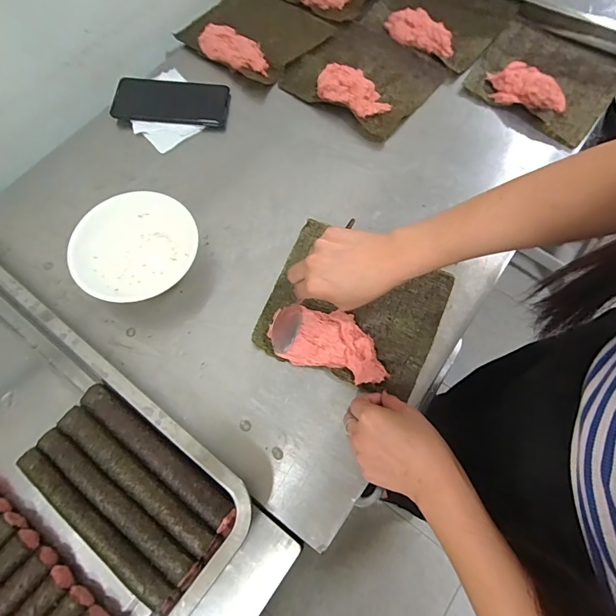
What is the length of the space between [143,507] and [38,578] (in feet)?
0.342

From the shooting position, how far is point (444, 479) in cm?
32.8

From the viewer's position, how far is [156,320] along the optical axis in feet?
1.572

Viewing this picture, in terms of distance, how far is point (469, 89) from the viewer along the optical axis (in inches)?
23.86

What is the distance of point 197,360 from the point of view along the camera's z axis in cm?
45.9

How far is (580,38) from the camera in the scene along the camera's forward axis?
0.645 m

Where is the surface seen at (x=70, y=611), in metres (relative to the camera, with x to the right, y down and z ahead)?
(-0.209, 0.268, 0.352)

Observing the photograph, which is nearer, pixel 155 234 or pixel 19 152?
pixel 155 234

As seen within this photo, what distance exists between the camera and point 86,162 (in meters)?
0.563

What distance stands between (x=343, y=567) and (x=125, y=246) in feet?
3.142

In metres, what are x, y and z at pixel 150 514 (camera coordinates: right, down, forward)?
(-0.148, 0.195, 0.377)

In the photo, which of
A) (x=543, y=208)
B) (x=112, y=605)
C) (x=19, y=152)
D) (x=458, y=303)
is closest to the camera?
(x=543, y=208)

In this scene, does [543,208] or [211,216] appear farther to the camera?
[211,216]

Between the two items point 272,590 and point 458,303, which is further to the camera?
point 458,303

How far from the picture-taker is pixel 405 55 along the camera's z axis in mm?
631

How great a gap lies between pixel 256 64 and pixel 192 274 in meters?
0.361

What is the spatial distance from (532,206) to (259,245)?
315mm

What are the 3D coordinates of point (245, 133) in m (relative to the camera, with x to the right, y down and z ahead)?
(-0.092, -0.256, 0.588)

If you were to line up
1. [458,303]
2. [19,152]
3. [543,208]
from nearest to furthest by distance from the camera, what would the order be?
1. [543,208]
2. [458,303]
3. [19,152]

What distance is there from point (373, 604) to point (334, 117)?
109.4 centimetres

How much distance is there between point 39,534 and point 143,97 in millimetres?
567

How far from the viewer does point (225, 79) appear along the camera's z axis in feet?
2.032

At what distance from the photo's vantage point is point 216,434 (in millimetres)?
428
